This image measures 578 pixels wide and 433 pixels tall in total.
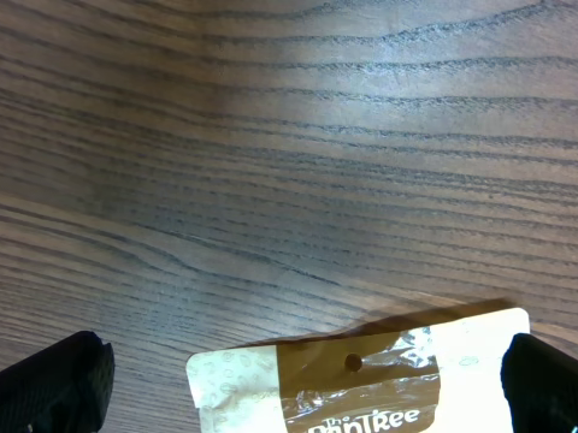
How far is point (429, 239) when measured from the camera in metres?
0.164

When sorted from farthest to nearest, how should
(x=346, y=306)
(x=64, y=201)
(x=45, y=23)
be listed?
(x=346, y=306) > (x=64, y=201) > (x=45, y=23)

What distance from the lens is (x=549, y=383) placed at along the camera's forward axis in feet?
0.249

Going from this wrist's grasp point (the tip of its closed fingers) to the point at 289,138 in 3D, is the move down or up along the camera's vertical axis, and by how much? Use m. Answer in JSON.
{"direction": "up", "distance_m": 0.063}

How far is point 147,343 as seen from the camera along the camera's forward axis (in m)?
0.179

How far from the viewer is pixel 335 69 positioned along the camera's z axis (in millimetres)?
138

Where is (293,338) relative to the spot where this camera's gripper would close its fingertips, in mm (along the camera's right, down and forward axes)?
(2, 22, 85)

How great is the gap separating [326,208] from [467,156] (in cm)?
5.8

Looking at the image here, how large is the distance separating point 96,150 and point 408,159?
11.8 centimetres

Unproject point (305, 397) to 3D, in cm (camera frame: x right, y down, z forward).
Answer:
(0.7, 8.1, 17.3)

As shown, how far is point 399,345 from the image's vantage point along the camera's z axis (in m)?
0.171

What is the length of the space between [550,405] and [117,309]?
0.523 ft

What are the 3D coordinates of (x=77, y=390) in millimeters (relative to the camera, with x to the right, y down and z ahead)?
(-45, 37, 83)

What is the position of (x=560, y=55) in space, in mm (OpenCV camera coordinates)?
(98, -58, 138)

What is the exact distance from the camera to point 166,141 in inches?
5.74

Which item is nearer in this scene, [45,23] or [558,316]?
[45,23]

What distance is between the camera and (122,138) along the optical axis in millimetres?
145

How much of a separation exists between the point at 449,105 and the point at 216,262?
0.111m

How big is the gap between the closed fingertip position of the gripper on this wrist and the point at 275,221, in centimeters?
7.1

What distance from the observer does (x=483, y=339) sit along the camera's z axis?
173 mm

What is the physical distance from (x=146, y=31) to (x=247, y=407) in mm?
160

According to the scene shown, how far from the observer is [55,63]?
5.32 inches

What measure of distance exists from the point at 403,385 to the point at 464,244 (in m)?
0.067

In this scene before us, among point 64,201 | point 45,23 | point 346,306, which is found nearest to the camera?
point 45,23

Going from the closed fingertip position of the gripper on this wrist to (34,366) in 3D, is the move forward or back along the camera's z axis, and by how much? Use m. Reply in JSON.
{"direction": "back", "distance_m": 0.022}

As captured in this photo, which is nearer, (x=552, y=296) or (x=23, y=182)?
(x=23, y=182)
